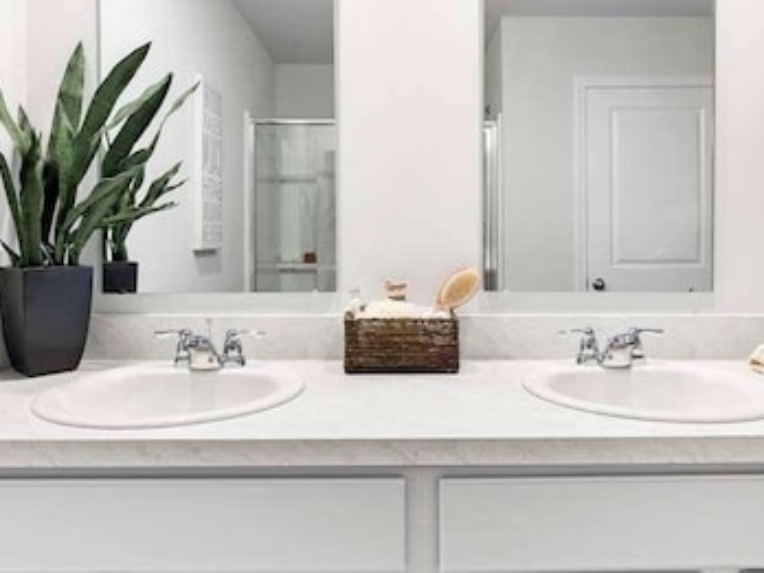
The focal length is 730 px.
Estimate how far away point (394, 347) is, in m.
1.528
